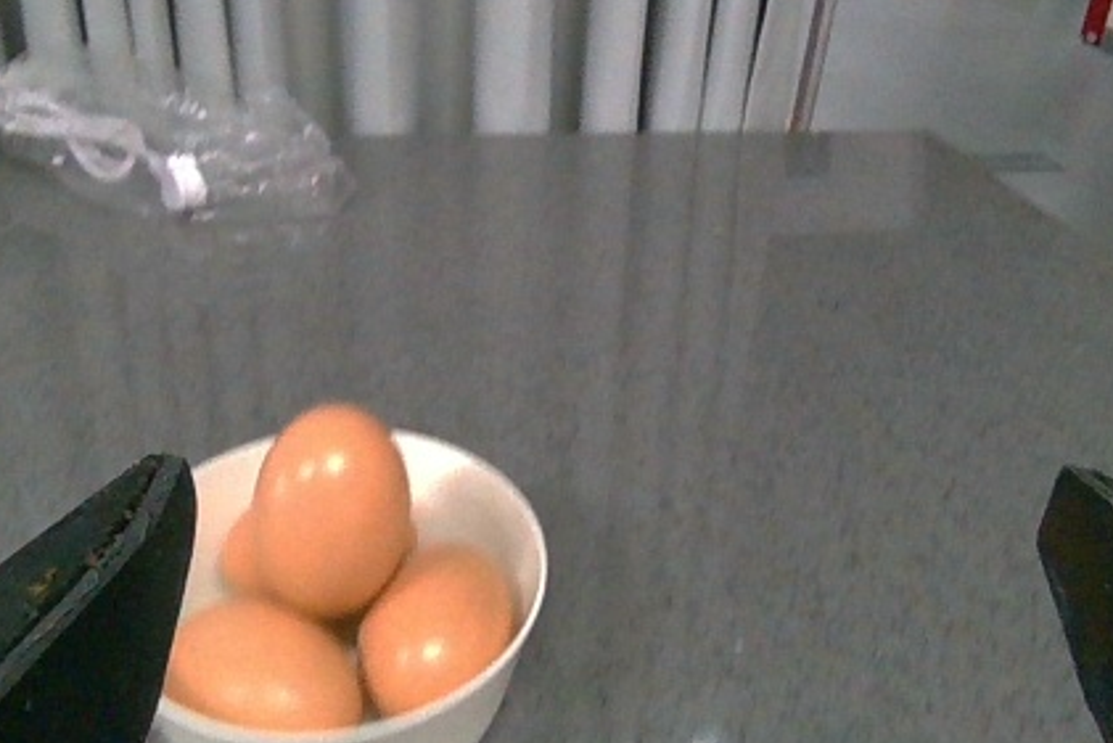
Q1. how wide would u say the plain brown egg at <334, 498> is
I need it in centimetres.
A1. About 4 cm across.

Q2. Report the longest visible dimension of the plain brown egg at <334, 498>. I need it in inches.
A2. Probably 2 in.

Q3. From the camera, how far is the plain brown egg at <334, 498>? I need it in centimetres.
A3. About 27 cm.

